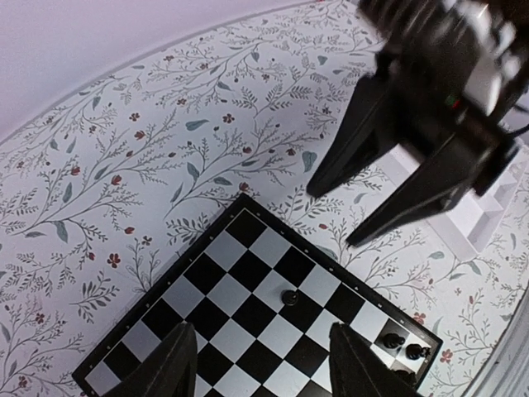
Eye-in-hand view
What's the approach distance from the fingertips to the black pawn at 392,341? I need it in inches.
3.4 in
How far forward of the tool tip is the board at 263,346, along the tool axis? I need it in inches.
3.5 in
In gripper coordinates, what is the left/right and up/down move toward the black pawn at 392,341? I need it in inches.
5.0 in to the right, 5.7 in down
